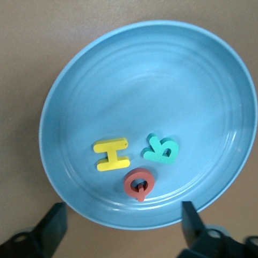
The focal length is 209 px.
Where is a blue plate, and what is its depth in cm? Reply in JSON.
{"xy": [196, 80], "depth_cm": 19.1}
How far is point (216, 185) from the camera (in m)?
0.225
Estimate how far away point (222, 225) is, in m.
0.280
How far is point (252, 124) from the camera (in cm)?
20.0
